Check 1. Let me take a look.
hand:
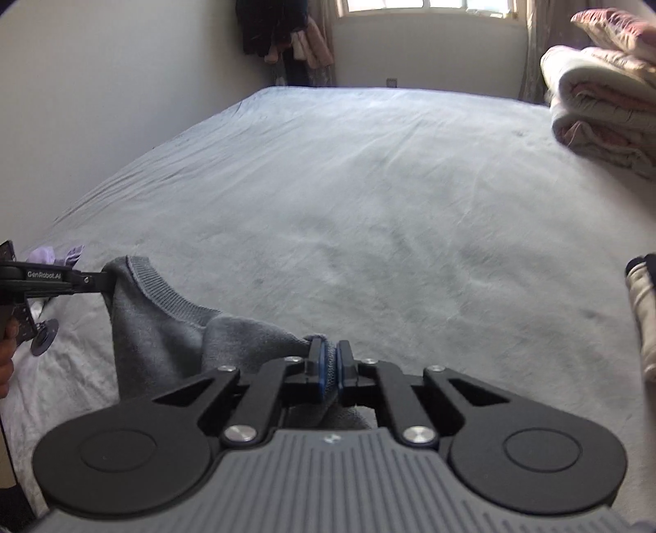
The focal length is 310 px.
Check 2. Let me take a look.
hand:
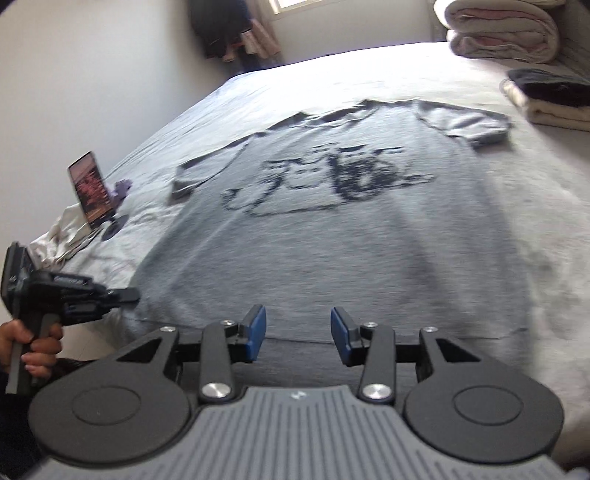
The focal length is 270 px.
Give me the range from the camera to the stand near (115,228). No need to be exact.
0.5 m
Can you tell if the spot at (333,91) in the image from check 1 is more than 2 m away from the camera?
no
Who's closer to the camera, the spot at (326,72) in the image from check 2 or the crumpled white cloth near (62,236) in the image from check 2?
the crumpled white cloth near (62,236) in the image from check 2
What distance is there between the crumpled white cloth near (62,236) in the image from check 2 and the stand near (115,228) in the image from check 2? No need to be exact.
0.3 m
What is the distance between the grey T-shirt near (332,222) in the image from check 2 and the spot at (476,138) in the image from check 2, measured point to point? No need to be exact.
0.3 m
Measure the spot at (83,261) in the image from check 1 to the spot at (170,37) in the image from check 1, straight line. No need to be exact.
1.6 m
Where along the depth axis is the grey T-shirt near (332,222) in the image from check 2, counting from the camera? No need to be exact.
0.3 m
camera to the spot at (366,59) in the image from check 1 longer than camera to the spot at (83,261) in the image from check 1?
yes
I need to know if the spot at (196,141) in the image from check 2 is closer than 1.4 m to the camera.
yes
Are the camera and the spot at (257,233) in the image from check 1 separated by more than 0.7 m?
no
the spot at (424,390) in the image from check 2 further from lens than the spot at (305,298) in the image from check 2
no
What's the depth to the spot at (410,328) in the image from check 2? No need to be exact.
0.2 m
